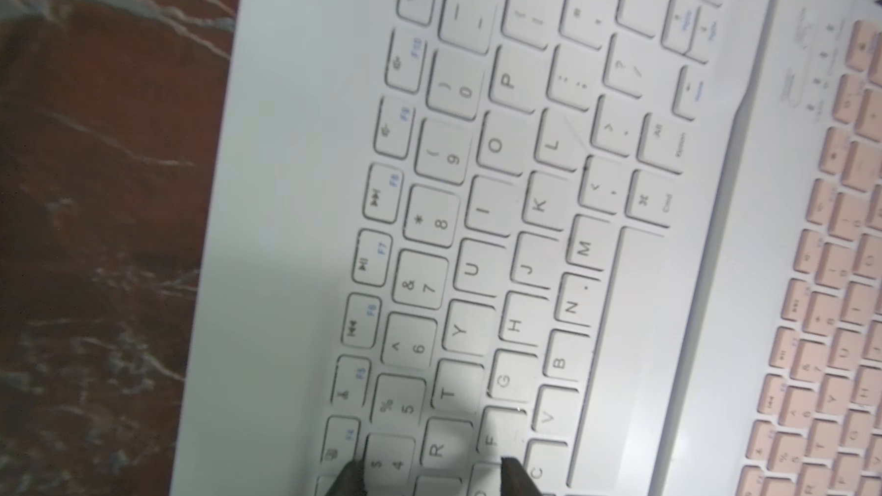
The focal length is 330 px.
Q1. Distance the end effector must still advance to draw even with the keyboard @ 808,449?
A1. 1.7 centimeters.

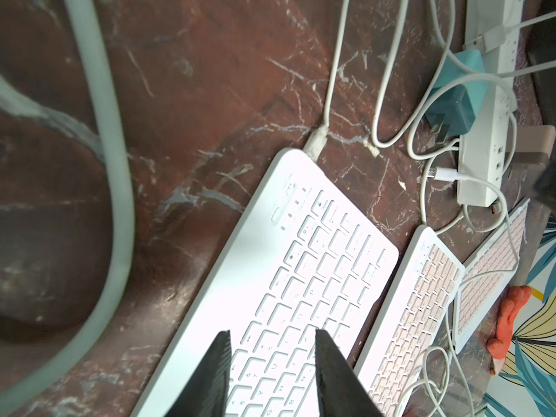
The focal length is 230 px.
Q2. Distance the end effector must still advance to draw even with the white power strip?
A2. 15.5 centimeters.

